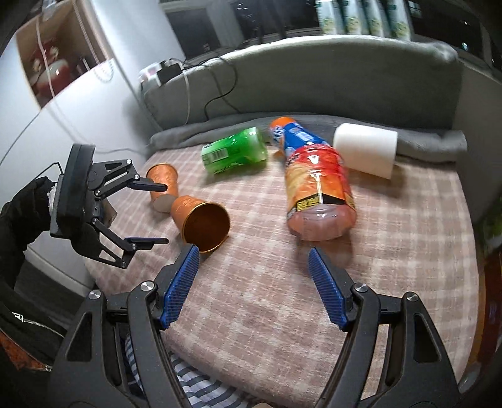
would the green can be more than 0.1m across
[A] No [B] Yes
A
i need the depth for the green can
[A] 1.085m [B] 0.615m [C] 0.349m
C
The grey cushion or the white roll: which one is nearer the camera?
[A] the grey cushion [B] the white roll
B
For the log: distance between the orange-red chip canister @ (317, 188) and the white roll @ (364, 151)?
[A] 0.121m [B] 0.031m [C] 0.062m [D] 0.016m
A
